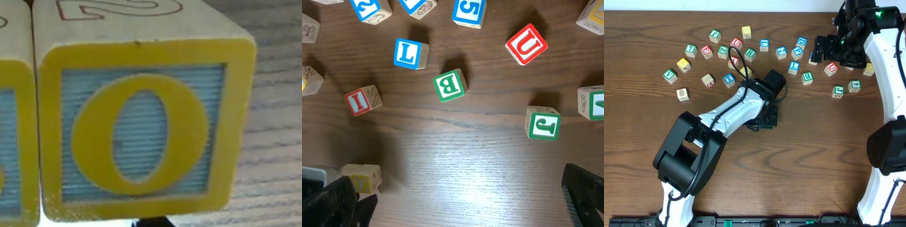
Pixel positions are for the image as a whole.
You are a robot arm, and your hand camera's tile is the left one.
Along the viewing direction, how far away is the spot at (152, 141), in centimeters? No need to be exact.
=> 6
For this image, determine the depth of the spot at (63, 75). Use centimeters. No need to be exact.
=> 6
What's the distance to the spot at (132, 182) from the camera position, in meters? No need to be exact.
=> 0.07
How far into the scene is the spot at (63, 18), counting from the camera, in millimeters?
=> 63
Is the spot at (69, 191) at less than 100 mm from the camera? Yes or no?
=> Yes.
